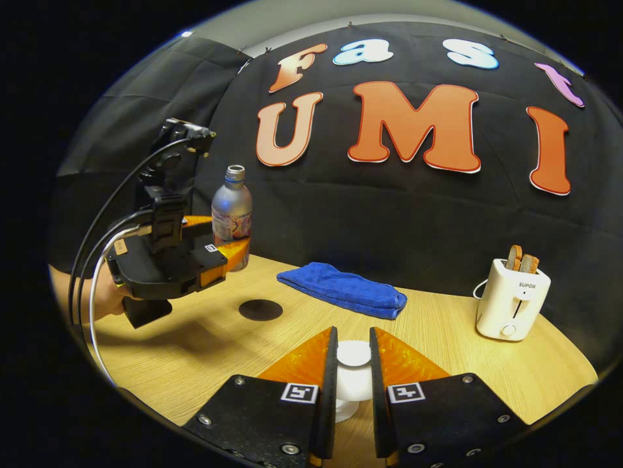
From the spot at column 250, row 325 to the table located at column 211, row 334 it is 84 millimetres.
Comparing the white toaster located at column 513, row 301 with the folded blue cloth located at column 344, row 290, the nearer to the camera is the white toaster.
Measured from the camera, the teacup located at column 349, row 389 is 79 millimetres away.
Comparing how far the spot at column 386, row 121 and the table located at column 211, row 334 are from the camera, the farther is the spot at column 386, row 121.
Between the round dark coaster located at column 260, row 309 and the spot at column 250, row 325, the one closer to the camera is the spot at column 250, row 325.
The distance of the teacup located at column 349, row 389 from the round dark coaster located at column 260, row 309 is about 388 millimetres.
